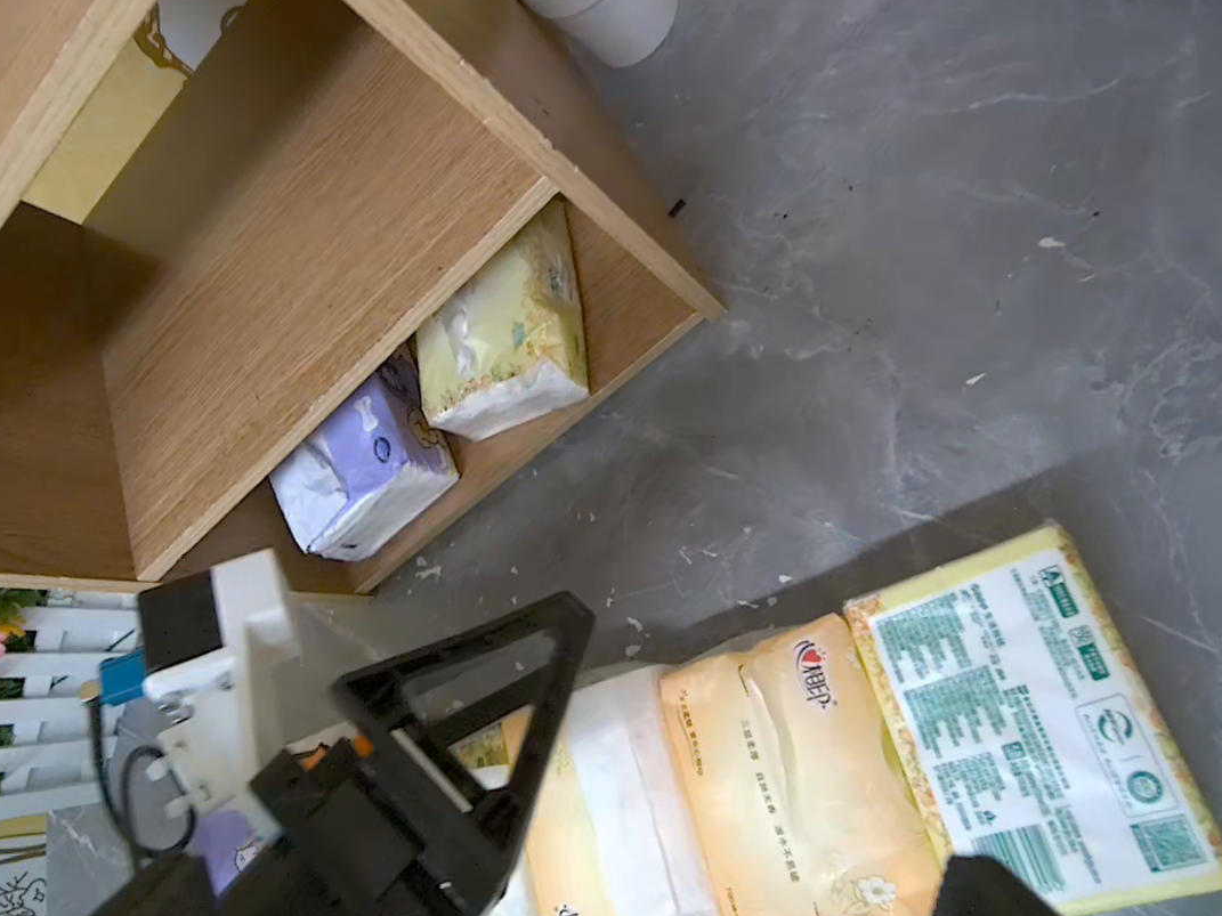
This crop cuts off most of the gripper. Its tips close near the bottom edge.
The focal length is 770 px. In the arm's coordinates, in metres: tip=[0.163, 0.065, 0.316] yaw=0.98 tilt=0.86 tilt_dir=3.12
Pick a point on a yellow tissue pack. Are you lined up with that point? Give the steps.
Yellow tissue pack: at (1043, 763)
Going straight down, the gripper lands at: (909, 730)
Gap right in the image ≈ 0.045 m
Gap up in the image ≈ -0.008 m
Image right, in the arm's axes = (cos(yaw), sin(yaw)) = (cos(0.98), sin(0.98)) = (0.557, 0.830)
Image up, in the arm's axes = (-sin(yaw), cos(yaw)) = (-0.830, 0.557)
Move = gap right · image right + gap up · image up = 0.045 · (0.557, 0.830) + (-0.008) · (-0.830, 0.557) = (0.032, 0.033) m
Goal = tip + move = (0.163, 0.065) + (0.032, 0.033) = (0.195, 0.098) m
Distance to move = √(0.032² + 0.033²) = 0.046 m
Lined up (within 0.02 m)? 0.046 ≥ 0.02, so no
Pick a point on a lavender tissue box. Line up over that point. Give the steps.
Lavender tissue box: at (366, 469)
Going straight down, the gripper lands at: (909, 730)
Gap right in the image ≈ -0.288 m
Gap up in the image ≈ 0.126 m
Image right, in the arm's axes = (cos(yaw), sin(yaw)) = (cos(0.98), sin(0.98)) = (0.557, 0.830)
Image up, in the arm's axes = (-sin(yaw), cos(yaw)) = (-0.830, 0.557)
Move = gap right · image right + gap up · image up = -0.288 · (0.557, 0.830) + 0.126 · (-0.830, 0.557) = (-0.265, -0.169) m
Goal = tip + move = (0.163, 0.065) + (-0.265, -0.169) = (-0.102, -0.104) m
Distance to move = √((-0.265)² + (-0.169)²) = 0.314 m
Lined up before moving (within 0.02 m)? 0.314 ≥ 0.02, so no
